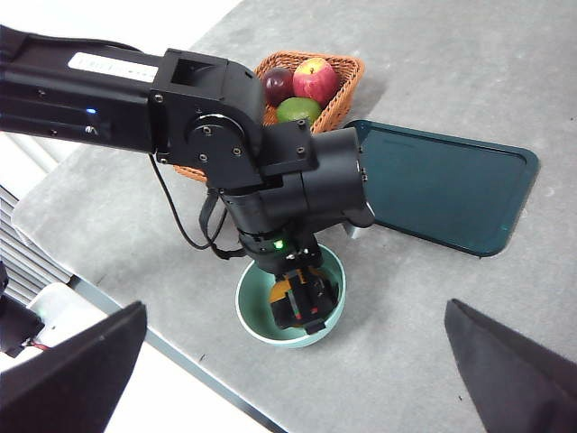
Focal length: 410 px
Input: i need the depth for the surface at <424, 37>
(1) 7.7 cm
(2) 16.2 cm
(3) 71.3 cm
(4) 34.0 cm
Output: (3)
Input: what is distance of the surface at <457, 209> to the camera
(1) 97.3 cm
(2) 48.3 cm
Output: (2)
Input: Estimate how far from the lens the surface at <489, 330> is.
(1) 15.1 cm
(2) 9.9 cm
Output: (2)
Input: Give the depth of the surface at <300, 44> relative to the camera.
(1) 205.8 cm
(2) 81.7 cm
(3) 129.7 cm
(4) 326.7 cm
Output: (2)
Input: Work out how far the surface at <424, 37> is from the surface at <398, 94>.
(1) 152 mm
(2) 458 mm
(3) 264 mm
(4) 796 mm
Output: (1)
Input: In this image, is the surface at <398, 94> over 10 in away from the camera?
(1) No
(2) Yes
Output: (2)
